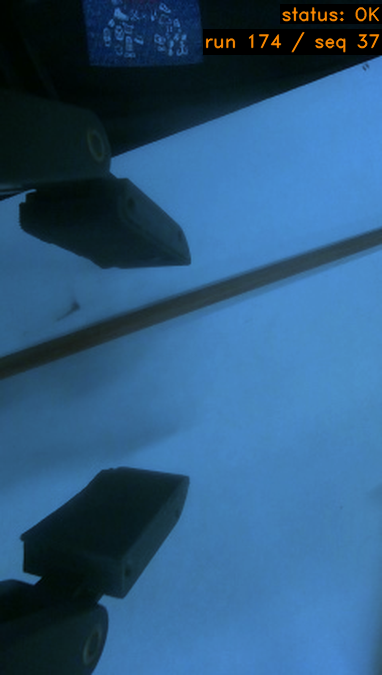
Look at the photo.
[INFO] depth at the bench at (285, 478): 0.128 meters
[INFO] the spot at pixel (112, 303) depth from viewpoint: 0.126 meters
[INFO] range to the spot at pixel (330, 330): 0.132 meters
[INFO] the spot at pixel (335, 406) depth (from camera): 0.131 meters
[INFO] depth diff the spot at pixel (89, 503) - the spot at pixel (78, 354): -0.043 meters
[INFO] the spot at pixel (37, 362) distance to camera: 0.123 meters
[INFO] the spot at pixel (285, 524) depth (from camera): 0.128 meters
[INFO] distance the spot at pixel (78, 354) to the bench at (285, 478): 0.089 meters
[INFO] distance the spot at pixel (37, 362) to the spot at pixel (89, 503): 0.060 meters
